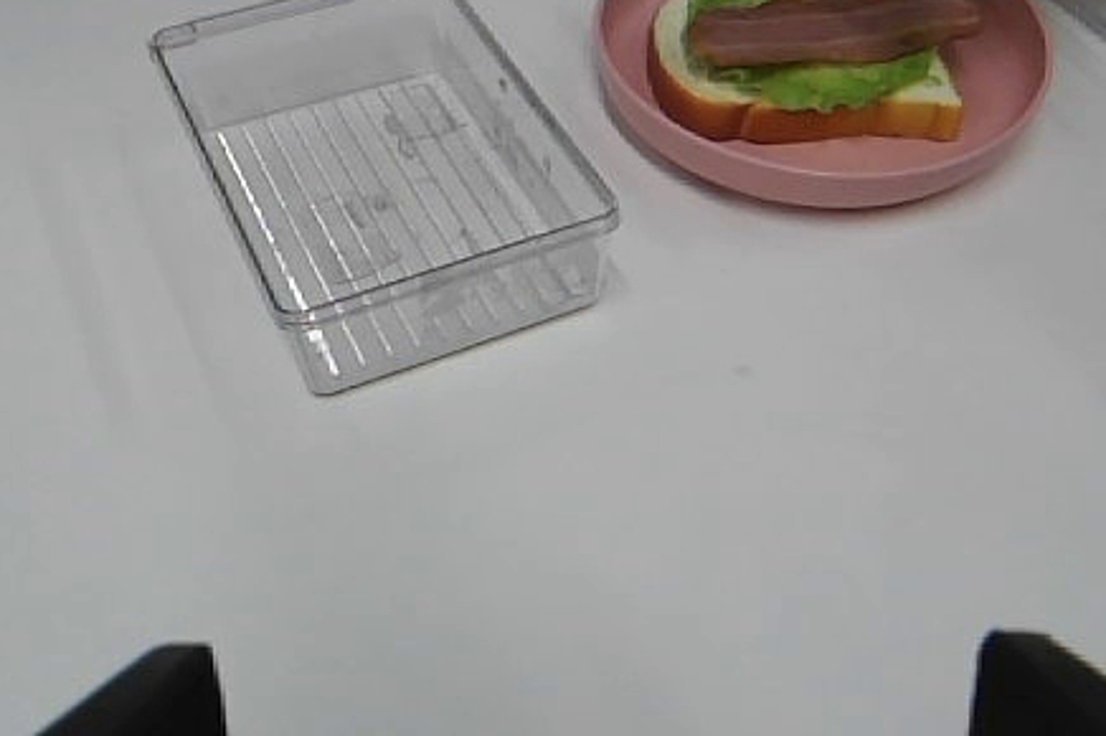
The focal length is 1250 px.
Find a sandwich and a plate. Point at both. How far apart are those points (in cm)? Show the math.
Sandwich: pixel (792, 46), depth: about 55.7 cm
Plate: pixel (1000, 64), depth: about 58.8 cm
Offset across the image: about 10.2 cm
Depth offset = 58.8 - 55.7 = 3.1 cm
Straight-line distance = sqrt(offset across the image^2 + depth offset^2) = sqrt(10.2^2 + 3.1^2) = 10.7 cm
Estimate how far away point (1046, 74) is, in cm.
55.5
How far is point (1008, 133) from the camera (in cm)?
53.6
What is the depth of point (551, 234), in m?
0.461
